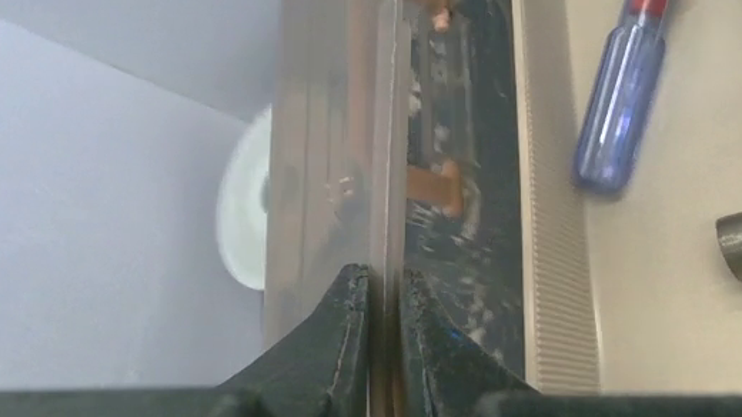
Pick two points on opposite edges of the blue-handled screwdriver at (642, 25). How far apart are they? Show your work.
Physical size ≈ 2.6 cm
Endpoints: (617, 19), (665, 32)
Size in the image = √((665 − 617)² + (32 − 19)²) = 50 px
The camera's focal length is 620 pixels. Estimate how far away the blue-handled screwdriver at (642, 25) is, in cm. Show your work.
Distance = focal length × physical size ÷ size in the image = 620 × 2.6 ÷ 50 = 32.2 cm
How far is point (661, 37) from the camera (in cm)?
33.1
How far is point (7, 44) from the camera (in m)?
0.605
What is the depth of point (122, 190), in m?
0.645
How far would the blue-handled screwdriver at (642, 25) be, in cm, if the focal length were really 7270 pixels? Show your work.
Distance = focal length × physical size ÷ size in the image = 7270 × 2.6 ÷ 50 = 378.0 cm
